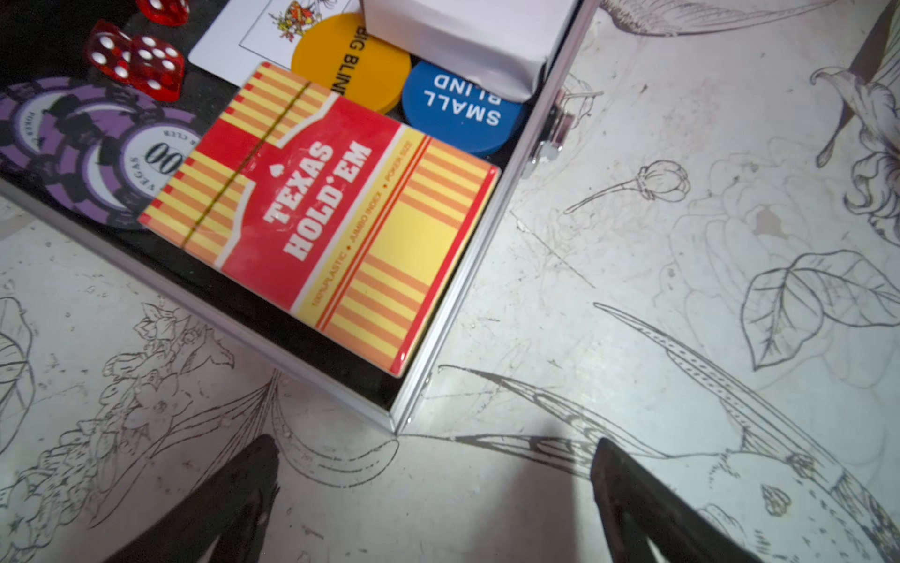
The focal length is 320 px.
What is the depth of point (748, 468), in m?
0.103
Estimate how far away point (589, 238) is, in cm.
12.6
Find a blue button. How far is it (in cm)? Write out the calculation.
Pixel: (451, 110)
Edges: (404, 87), (510, 135)
Apparent size = sqrt((510 - 404)^2 + (135 - 87)^2) = 116 px
Physical size ≈ 4.3 cm
Distance = focal length * physical size / apparent size = 320 * 4.3 / 116 = 11.9 cm
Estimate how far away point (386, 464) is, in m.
0.107
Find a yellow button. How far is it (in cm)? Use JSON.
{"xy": [345, 59], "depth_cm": 12.4}
